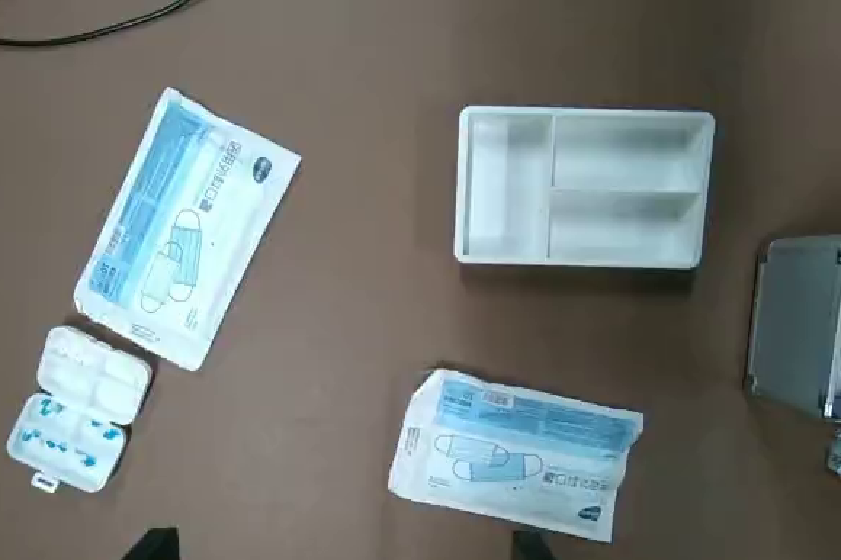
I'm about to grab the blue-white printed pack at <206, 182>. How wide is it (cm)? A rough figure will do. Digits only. 14
